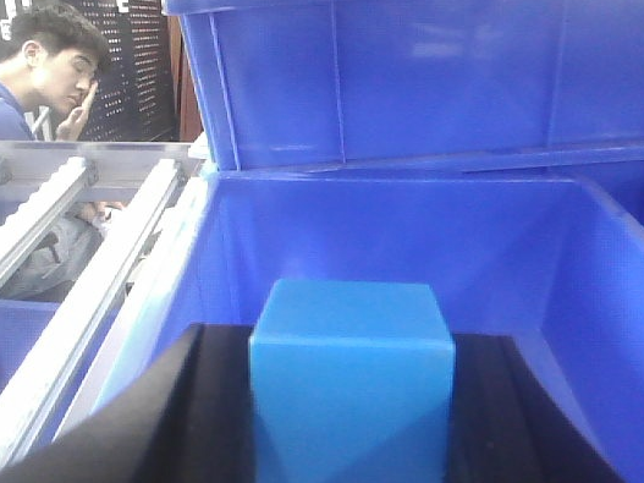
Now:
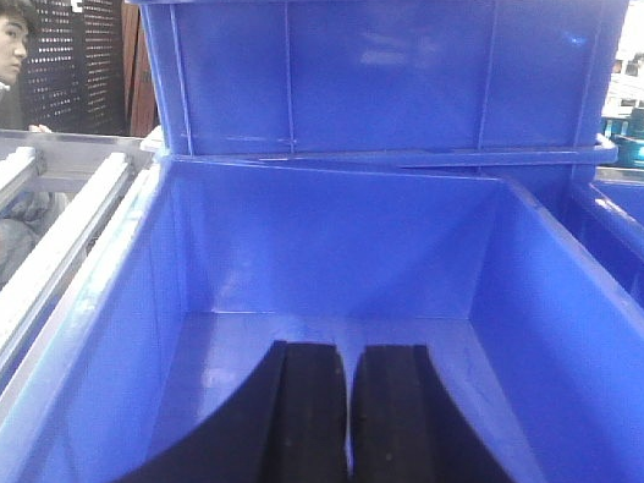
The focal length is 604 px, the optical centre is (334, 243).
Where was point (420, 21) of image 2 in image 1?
[480, 12]
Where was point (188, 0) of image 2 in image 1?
[228, 7]
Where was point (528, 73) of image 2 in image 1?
[603, 61]
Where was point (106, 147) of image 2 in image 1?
[155, 153]
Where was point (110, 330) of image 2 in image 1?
hidden
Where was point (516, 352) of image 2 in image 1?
[599, 373]
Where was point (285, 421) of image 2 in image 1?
on the gripper
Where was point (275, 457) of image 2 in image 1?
on the gripper
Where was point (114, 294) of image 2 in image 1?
[162, 338]
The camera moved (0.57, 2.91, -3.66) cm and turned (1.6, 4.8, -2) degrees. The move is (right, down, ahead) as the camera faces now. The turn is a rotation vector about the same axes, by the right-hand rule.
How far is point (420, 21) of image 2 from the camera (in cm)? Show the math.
Same point in image 1: (480, 12)
Lens distortion: small
With the camera's turn undone = (480, 12) rotated by (-1.6, -4.8, 2) degrees = (434, 39)
Parallax in y = 39 - 21 = 18 px
Pixels from centre = 39 - 243 = -204 px
Depth = (focal length * move down - pixels from centre * move ahead) / parallax = (604 * 2.91 - (-204) * (-3.66)) / 18 = (1757.64 - 746.64) / 18 = 1011 / 18 = 56.2 cm
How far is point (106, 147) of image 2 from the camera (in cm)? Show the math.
Same point in image 1: (155, 153)
Lens distortion: small
With the camera's turn undone = (155, 153) rotated by (-1.6, -4.8, 2) degrees = (102, 161)
Parallax in y = 161 - 147 = 14 px
Pixels from centre = 161 - 243 = -82 px
Depth = (focal length * move down - pixels from centre * move ahead) / parallax = (604 * 2.91 - (-82) * (-3.66)) / 14 = (1757.64 - 300.12) / 14 = 1457.52 / 14 = 104.1 cm
